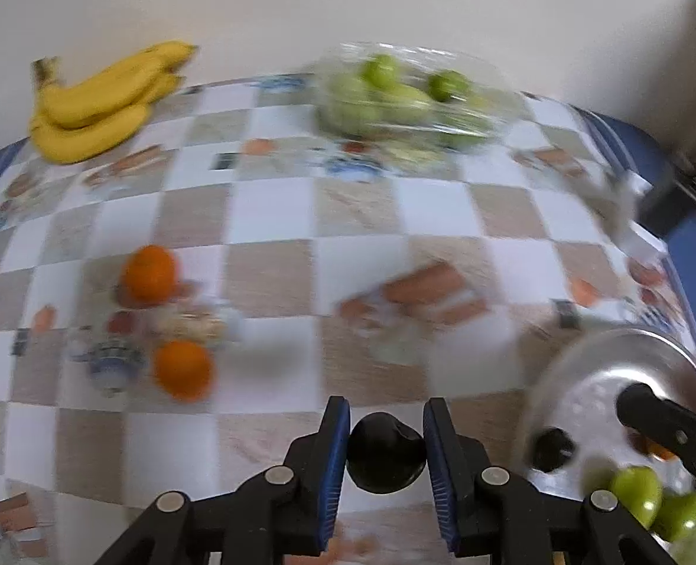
does the point at 616,163 exceed 60 centimetres in distance from the camera
(Y/N)
N
Distance between the point at 109,532 and the point at 646,469 please
Report lengths in centimeters.
35.4
How far is the point at 304,463 to the point at 491,402, in centimeters?
16.3
For the log: distance between the point at 107,418 and the point at 416,132, in centimeters?
34.2
